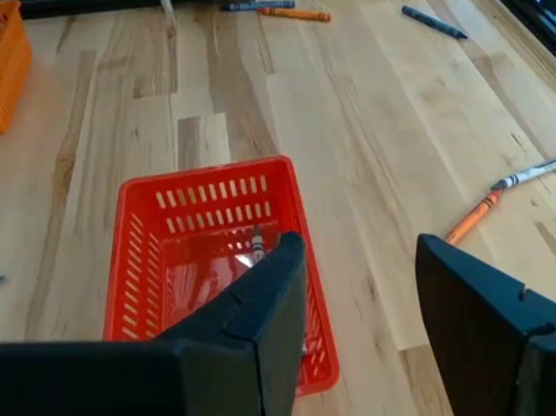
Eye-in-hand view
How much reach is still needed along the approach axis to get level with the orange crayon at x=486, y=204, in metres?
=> About 0.210 m.
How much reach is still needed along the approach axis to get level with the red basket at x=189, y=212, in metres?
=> About 0.178 m.
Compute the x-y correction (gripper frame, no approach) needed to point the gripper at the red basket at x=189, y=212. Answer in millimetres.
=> Move 109 mm left and 72 mm down.
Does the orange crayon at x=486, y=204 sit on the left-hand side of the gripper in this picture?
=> No.
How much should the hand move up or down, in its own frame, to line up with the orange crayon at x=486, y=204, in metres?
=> Move 0.080 m down.
